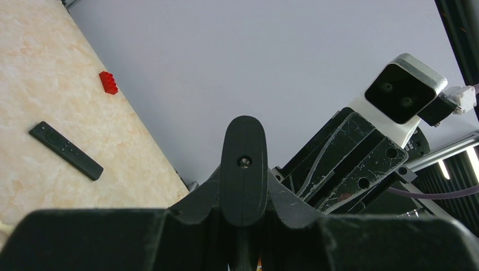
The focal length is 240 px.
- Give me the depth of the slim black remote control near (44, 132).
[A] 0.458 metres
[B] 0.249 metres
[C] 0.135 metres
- A
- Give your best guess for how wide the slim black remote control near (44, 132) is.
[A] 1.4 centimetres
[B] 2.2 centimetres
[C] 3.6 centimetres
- C
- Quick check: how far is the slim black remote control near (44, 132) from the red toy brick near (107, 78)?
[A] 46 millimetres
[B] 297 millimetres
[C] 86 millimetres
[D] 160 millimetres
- B
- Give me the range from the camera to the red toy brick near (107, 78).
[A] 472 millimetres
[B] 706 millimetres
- B
